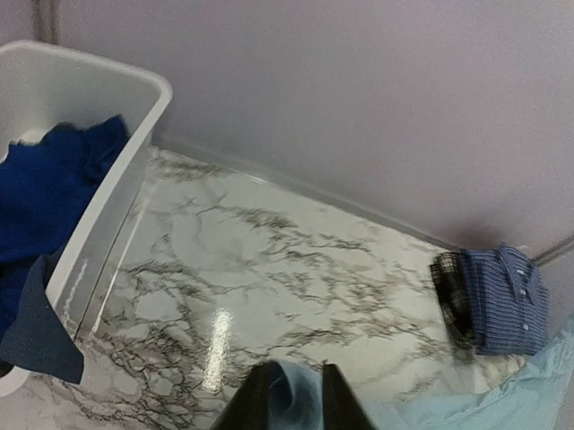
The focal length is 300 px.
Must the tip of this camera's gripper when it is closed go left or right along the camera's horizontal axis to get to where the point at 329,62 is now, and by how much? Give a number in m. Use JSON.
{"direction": "right", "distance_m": 0.046}

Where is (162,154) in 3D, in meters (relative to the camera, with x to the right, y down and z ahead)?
(-0.208, -0.107, 0.448)

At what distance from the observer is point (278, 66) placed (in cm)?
35.8

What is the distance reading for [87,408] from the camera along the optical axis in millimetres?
238

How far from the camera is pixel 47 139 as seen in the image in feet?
1.031

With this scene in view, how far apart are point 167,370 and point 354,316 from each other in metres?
0.280

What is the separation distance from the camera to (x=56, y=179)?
0.247 metres

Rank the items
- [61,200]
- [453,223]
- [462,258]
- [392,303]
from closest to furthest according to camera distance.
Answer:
[61,200], [392,303], [462,258], [453,223]

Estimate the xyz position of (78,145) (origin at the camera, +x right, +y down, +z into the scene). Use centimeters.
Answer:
(-28.4, -10.0, 32.4)

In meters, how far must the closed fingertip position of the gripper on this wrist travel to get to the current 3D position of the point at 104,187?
0.208

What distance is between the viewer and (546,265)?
64.9 centimetres

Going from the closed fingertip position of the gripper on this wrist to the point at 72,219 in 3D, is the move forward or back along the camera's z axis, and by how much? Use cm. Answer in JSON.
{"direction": "forward", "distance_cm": 14.2}

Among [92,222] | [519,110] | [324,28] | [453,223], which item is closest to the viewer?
[92,222]

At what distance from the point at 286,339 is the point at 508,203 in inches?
20.04

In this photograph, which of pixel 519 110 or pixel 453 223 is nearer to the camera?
pixel 519 110

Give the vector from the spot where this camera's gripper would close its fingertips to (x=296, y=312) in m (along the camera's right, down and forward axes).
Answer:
(0.004, 0.074, 0.316)

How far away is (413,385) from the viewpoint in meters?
0.416

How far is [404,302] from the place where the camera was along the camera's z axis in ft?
1.629

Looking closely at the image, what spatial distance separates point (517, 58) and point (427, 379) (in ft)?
1.678

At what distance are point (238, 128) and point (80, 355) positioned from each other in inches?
15.12

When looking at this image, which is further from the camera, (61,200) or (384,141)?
(384,141)

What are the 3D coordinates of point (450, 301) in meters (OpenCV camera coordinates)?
(0.307, 0.156, 0.521)

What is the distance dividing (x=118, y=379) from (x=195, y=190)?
286 mm

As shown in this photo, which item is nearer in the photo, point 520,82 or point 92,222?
point 92,222

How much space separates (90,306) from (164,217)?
0.161 meters

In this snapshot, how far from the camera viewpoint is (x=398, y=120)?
40.6 cm

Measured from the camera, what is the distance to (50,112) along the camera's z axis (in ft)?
1.052
